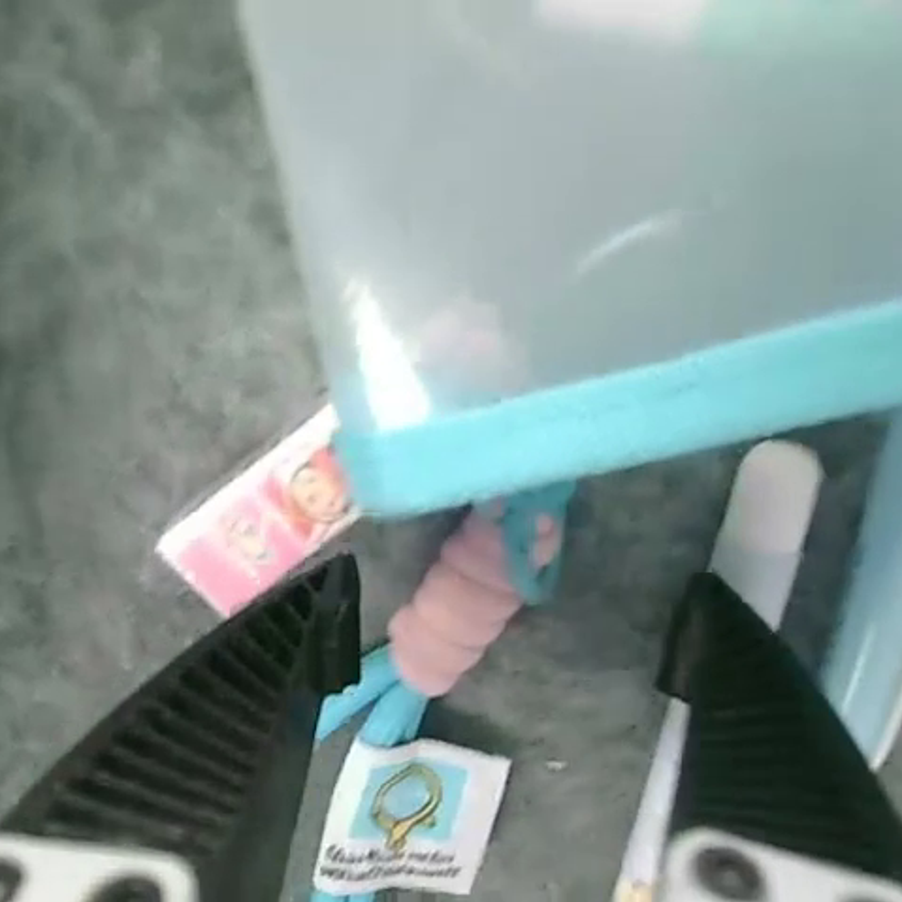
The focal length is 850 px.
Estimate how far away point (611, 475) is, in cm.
13.6
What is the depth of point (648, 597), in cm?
14.0
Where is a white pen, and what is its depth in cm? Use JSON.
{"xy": [756, 537], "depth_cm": 13.7}
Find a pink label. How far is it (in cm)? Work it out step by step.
Position in the image: (262, 528)
Endpoints: (189, 584), (338, 465)
Apparent size = √((338 - 189)² + (584 - 465)²) = 191 px
Physical size ≈ 2.9 cm
Depth = focal length × physical size / apparent size = 850 × 2.9 / 191 = 12.9 cm
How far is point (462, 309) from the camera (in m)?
0.131
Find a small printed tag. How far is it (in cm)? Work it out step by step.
Position in the image: (400, 821)
Endpoints: (333, 804), (486, 842)
Apparent size = √((486 - 333)² + (842 - 804)²) = 158 px
Physical size ≈ 2.8 cm
Depth = focal length × physical size / apparent size = 850 × 2.8 / 158 = 15.1 cm
